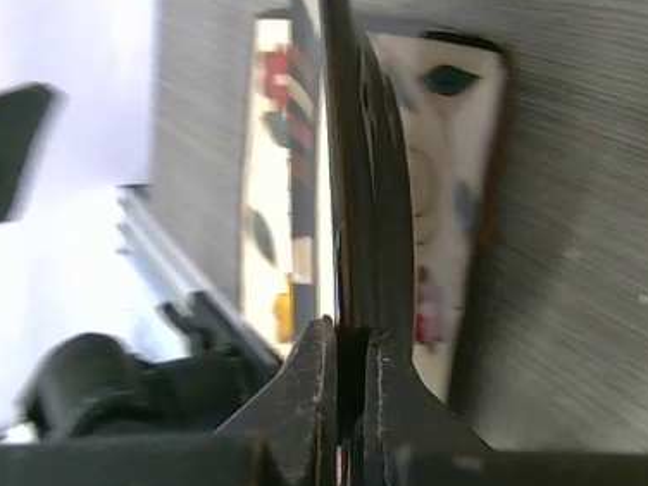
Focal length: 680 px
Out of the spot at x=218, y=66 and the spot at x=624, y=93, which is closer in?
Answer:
The spot at x=624, y=93
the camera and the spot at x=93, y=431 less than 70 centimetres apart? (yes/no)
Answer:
Yes
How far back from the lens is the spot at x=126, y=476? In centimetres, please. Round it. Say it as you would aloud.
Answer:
Three centimetres
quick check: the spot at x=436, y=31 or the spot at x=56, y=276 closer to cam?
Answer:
The spot at x=436, y=31
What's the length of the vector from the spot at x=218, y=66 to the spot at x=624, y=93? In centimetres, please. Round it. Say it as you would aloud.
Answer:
Thirty-four centimetres
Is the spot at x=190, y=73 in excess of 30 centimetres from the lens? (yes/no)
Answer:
Yes
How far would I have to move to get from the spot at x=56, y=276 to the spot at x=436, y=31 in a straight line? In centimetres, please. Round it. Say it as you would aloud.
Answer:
Fifty-eight centimetres
